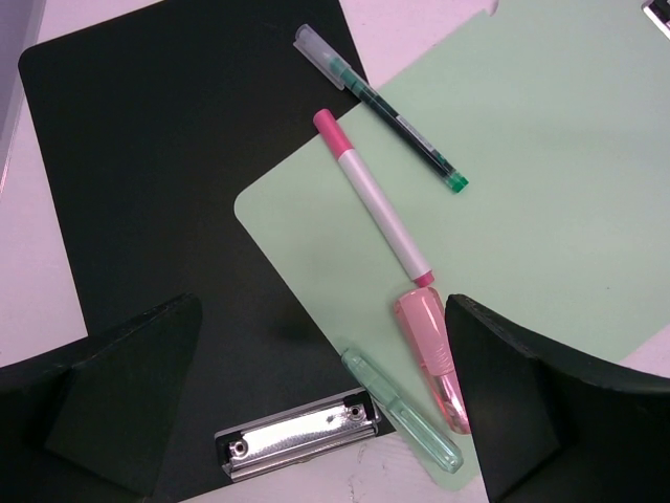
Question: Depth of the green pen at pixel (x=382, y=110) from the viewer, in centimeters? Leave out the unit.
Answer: 24.8

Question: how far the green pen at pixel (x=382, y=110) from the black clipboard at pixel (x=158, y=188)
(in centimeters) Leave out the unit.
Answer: 15.0

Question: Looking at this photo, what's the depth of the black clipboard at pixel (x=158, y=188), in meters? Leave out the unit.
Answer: 0.261

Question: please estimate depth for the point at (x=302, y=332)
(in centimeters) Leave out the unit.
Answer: 24.7

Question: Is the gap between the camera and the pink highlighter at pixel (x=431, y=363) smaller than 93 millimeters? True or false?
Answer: false

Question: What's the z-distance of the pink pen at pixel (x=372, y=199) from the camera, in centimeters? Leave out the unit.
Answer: 24.5

